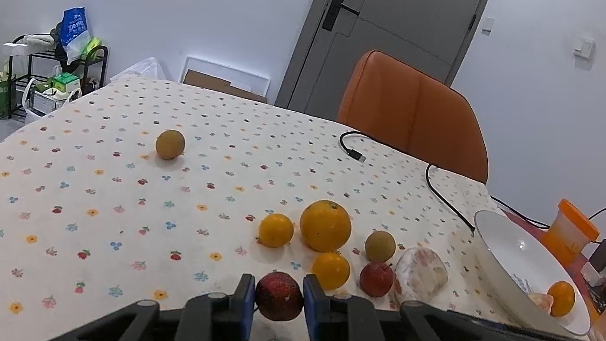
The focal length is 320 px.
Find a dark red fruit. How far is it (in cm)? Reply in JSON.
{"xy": [279, 297], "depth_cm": 13.2}
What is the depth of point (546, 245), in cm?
42.5
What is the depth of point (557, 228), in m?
0.405
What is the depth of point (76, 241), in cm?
16.5
